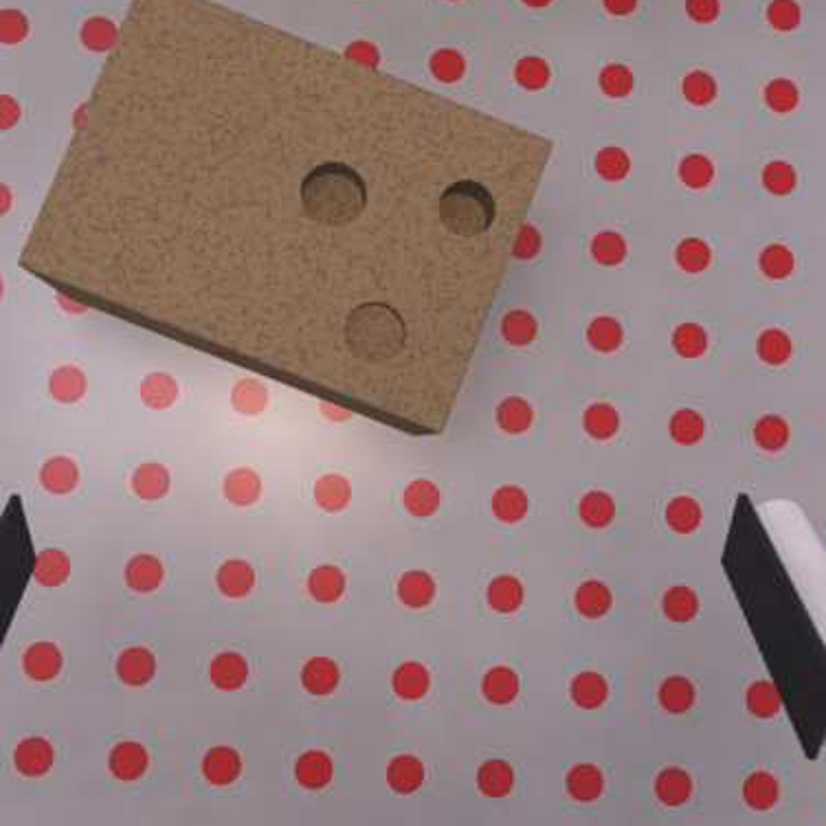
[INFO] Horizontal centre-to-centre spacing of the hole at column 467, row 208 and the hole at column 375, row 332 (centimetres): 3 centimetres
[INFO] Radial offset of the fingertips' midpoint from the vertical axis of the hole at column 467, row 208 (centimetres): 6 centimetres
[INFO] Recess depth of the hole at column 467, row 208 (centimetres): 1 centimetre
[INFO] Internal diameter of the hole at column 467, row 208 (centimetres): 1 centimetre
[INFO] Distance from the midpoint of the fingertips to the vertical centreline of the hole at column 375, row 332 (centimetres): 3 centimetres
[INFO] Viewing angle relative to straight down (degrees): 8 deg
